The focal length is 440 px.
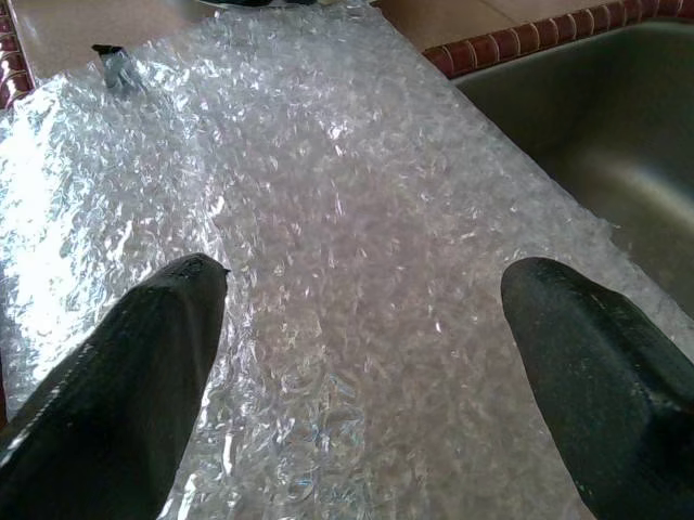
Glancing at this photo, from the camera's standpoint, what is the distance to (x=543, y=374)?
3.25 inches

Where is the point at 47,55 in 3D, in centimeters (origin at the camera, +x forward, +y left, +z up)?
(23.3, 16.0, 10.7)

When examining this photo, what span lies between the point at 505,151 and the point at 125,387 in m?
0.155

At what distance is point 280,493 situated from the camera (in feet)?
0.321

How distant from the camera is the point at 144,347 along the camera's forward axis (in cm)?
6.6

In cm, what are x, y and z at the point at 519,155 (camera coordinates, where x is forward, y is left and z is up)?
(16.7, -6.8, 3.8)

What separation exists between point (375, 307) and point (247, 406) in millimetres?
44

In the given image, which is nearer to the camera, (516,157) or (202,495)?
(202,495)

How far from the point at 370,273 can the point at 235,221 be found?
49 millimetres

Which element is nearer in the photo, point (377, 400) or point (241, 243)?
point (377, 400)

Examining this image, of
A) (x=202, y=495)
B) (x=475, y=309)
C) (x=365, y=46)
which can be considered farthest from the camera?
(x=365, y=46)

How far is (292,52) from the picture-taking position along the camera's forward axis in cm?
20.4

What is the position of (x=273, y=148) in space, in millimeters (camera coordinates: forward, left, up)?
(167, 27, 40)

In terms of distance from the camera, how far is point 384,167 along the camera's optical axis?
0.162 metres

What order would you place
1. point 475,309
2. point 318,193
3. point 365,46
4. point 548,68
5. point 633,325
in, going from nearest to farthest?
1. point 633,325
2. point 475,309
3. point 318,193
4. point 365,46
5. point 548,68

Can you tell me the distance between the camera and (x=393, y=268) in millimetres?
136

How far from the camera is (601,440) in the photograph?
66mm

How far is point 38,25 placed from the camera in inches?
9.95

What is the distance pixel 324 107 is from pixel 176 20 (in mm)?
148

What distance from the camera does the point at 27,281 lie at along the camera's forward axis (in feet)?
0.449

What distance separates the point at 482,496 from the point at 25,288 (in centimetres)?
14.4

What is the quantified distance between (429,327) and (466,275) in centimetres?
2.3

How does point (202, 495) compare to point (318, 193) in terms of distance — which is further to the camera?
point (318, 193)
